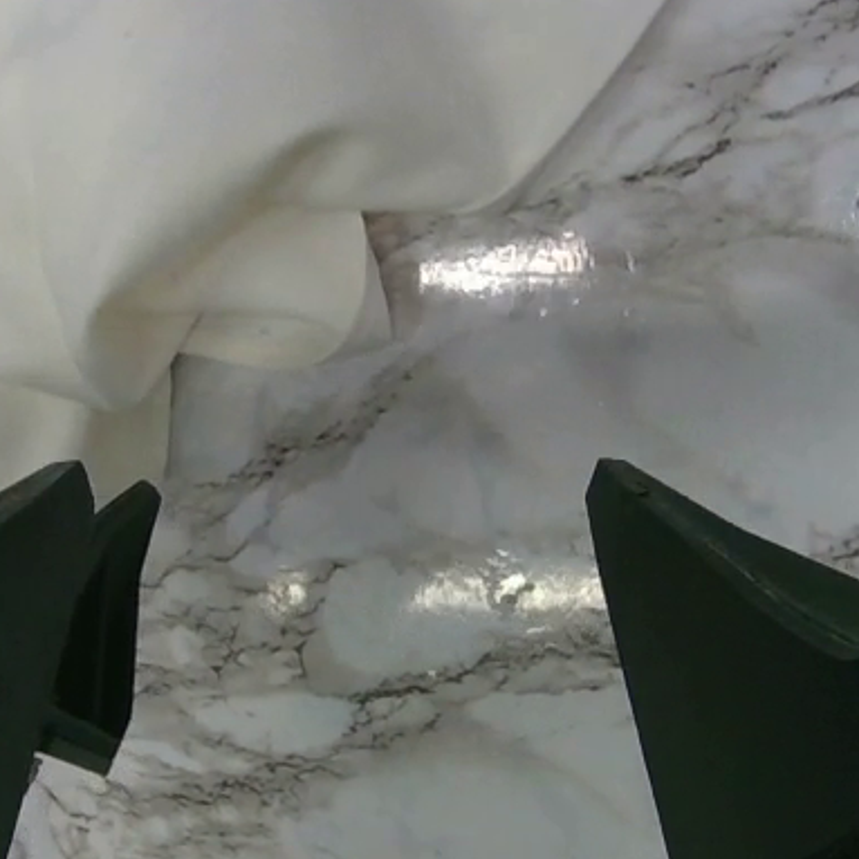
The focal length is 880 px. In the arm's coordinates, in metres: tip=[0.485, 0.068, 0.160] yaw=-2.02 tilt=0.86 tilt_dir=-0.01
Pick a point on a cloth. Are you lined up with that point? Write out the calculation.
Cloth: at (169, 48)
Going straight down, the gripper lands at: (554, 381)
Error right in the image ≈ -0.100 m
Error up in the image ≈ 0.101 m
Image right, in the arm's axes = (cos(yaw), sin(yaw)) = (cos(-2.02), sin(-2.02)) = (-0.434, -0.901)
Image up, in the arm's axes = (-sin(yaw), cos(yaw)) = (0.901, -0.434)
Move = error right × image right + error up × image up = -0.100 × (-0.434, -0.901) + 0.101 × (0.901, -0.434) = (0.134, 0.046) m
Goal = tip + move = (0.485, 0.068) + (0.134, 0.046) = (0.619, 0.114) m
Distance to move = √(0.134² + 0.046²) = 0.142 m
Lined up (within 0.02 m)? 0.142 ≥ 0.02, so no
